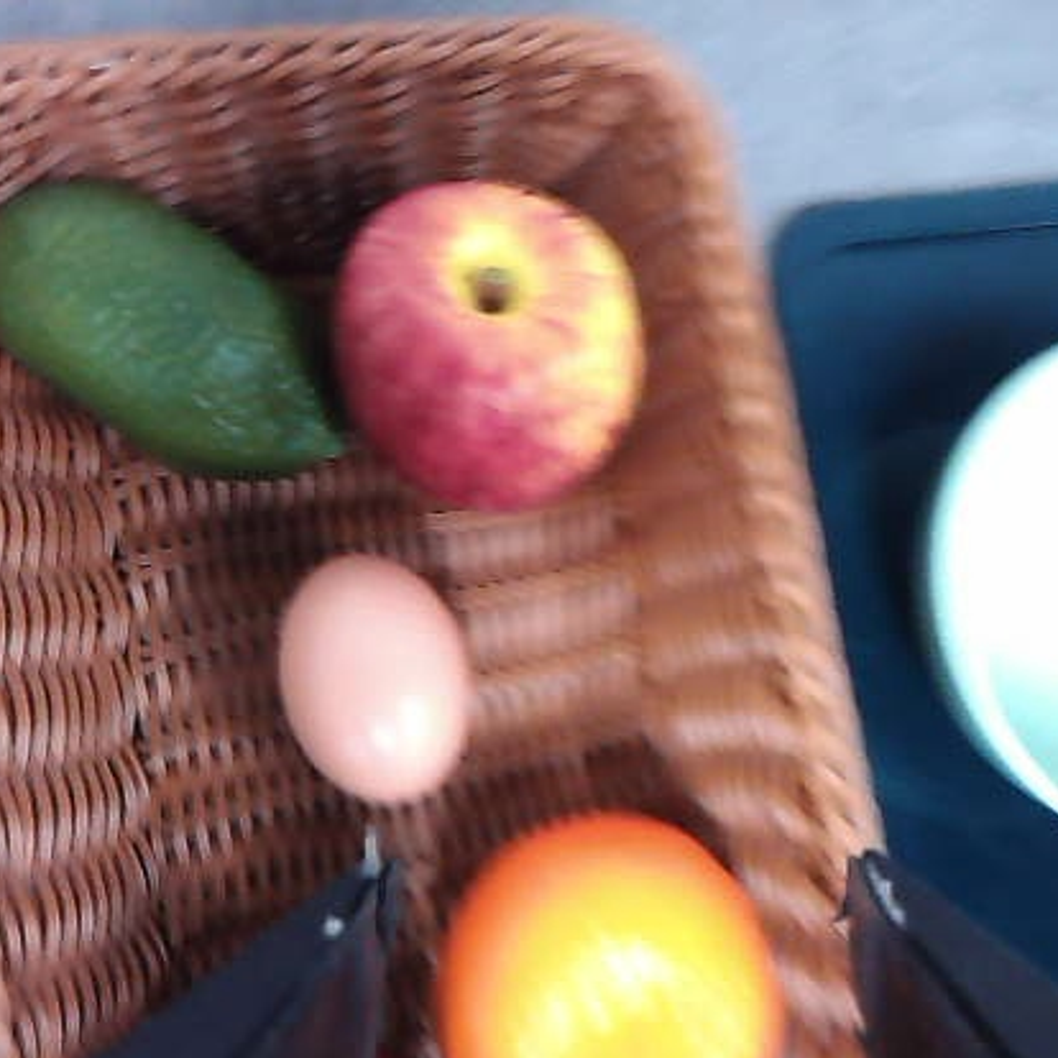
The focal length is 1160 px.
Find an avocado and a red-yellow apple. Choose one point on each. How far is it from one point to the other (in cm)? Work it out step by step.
Avocado: pixel (116, 295), depth ≈ 25.0 cm
Red-yellow apple: pixel (489, 351), depth ≈ 24.8 cm
Gap in the image plane ≈ 8.1 cm
Depth gap = 25.0 − 24.8 = 0.2 cm
Straight-line distance = √(gap in the image plane² + depth gap²) = √(8.1² + 0.2²) = 8.1 cm
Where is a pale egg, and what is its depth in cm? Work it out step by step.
Location: (371, 663)
Edges: (375, 558), (375, 801)
Span in pixels = 801 − 558 = 243 px
Real span ≈ 5.8 cm
Distance from the camera = focal length × real span ÷ span in pixels = 1160 × 5.8 ÷ 243 = 27.7 cm
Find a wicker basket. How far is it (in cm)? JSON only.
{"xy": [121, 811], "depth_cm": 28.2}
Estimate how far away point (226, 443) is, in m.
0.27
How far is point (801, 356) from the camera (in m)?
0.35
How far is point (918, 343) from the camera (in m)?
0.35
